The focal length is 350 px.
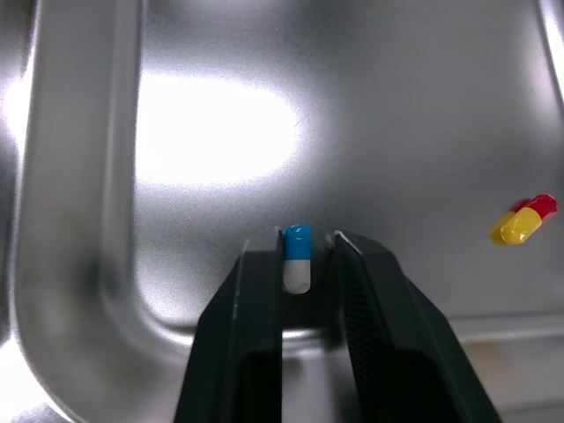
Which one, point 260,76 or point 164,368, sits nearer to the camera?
point 164,368

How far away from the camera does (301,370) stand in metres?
0.10

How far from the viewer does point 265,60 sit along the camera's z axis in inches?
4.61

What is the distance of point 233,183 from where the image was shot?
0.11m

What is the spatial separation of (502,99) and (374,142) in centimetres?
6.2

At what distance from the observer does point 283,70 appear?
11.8cm

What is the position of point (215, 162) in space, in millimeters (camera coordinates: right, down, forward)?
(-21, -16, 107)

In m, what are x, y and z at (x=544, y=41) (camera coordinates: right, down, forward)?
(0.108, -0.072, 0.141)

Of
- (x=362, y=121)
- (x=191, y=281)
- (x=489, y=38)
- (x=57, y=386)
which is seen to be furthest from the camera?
(x=489, y=38)

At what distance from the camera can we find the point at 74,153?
0.09 metres

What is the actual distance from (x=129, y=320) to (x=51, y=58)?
7.4 cm

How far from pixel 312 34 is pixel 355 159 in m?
0.05

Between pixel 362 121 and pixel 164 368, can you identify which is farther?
pixel 362 121

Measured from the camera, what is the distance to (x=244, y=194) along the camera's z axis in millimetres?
107

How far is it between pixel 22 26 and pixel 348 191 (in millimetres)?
100

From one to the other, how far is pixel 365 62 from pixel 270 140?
48mm

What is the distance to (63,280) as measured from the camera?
0.289 ft

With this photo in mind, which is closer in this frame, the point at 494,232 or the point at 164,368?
the point at 164,368

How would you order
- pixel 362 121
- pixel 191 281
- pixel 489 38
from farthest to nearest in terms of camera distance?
pixel 489 38 → pixel 362 121 → pixel 191 281

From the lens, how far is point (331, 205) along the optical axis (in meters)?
0.11

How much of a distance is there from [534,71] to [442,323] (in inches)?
5.23

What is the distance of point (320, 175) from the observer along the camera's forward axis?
0.370 feet

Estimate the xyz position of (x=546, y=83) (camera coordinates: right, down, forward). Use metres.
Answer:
(0.107, -0.054, 0.139)
